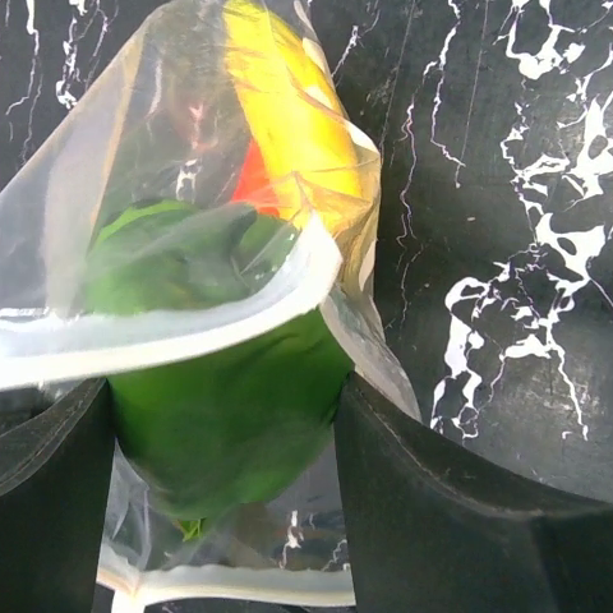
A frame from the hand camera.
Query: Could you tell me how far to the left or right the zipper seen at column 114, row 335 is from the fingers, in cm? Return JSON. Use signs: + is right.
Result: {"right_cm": -2.3}
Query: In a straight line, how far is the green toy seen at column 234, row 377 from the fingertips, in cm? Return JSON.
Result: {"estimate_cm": 2.7}
